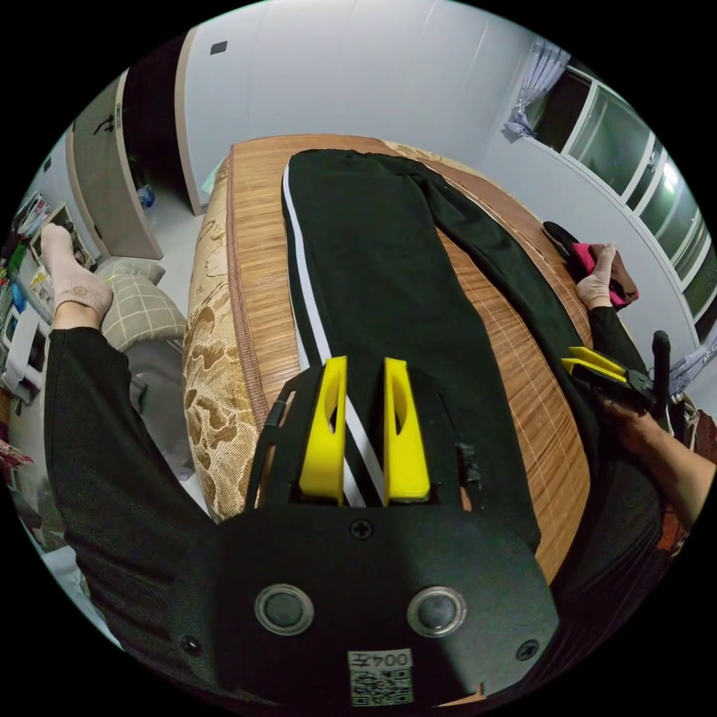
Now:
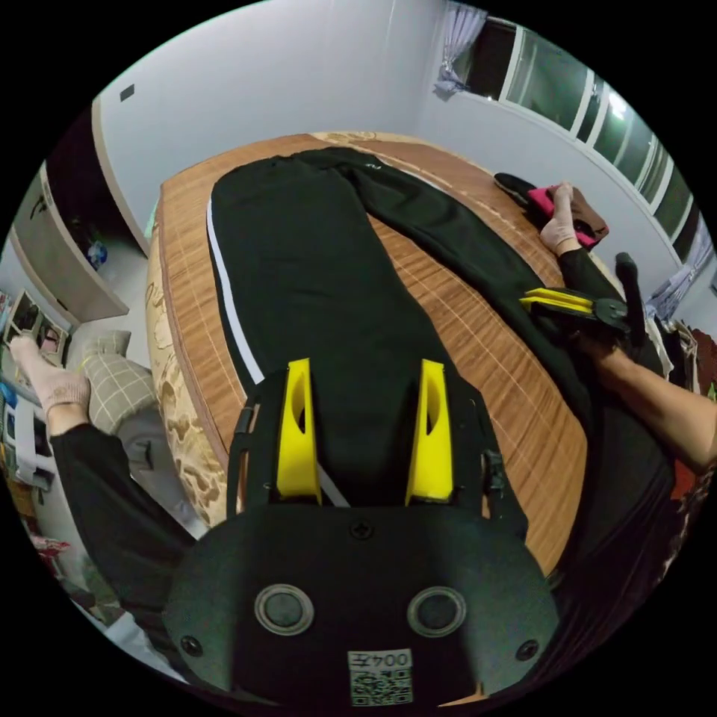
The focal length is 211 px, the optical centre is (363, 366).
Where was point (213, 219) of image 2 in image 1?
[290, 184]
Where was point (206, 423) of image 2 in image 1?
[246, 354]
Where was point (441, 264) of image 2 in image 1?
[492, 283]
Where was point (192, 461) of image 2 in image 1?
[212, 392]
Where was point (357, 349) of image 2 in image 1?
[417, 327]
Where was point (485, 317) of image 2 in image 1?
[523, 337]
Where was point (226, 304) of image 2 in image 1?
[297, 255]
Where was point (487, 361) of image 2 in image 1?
[521, 375]
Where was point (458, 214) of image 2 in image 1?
[509, 246]
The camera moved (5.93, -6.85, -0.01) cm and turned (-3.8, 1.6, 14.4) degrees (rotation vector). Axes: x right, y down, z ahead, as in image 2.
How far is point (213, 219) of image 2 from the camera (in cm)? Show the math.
Match in image 1: (290, 184)
Lens distortion: too large to triangulate
Depth ≈ 37.7 cm
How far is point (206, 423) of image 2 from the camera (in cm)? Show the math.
Match in image 1: (246, 354)
Lens distortion: too large to triangulate
Depth ≈ 23.2 cm
